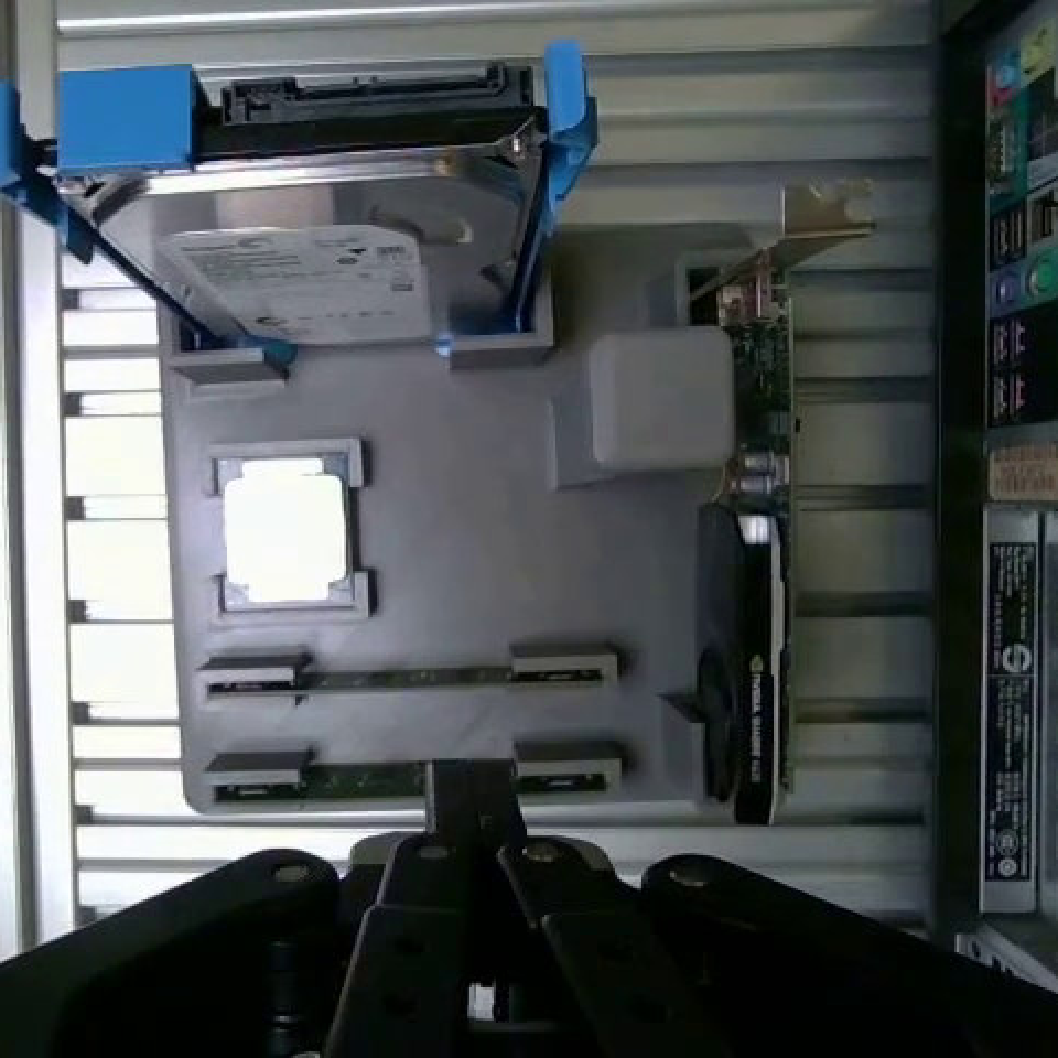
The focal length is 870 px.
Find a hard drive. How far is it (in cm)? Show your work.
Pixel: (305, 245)
Opposite edges: (95, 225), (535, 198)
Span in the image = √((535 − 95)² + (225 − 198)²) = 441 px
Actual span ≈ 9.6 cm
Distance from the camera = focal length × actual span ÷ span in the image = 870 × 9.6 ÷ 441 = 18.9 cm
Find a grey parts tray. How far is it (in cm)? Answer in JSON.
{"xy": [426, 488], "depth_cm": 31.5}
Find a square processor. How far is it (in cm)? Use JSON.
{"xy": [287, 532], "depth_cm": 30.5}
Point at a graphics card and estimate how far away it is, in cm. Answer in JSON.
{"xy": [754, 640], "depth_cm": 24.1}
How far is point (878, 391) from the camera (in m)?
0.315
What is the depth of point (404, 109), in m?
0.167
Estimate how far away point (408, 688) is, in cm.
30.8
